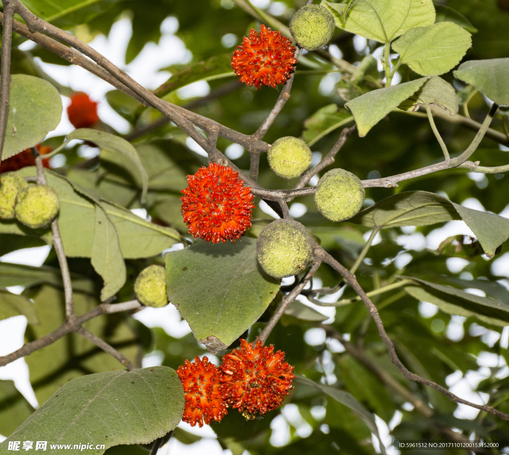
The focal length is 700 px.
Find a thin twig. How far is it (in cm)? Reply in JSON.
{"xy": [291, 296], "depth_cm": 23.8}
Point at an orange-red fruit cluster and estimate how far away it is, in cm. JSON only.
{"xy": [235, 383], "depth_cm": 24.5}
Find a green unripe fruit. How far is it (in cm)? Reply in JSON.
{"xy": [283, 248], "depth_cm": 22.5}
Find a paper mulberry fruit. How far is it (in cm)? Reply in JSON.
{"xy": [216, 204], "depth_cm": 23.9}
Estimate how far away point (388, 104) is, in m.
0.213
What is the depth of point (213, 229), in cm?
24.0
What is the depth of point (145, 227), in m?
0.334
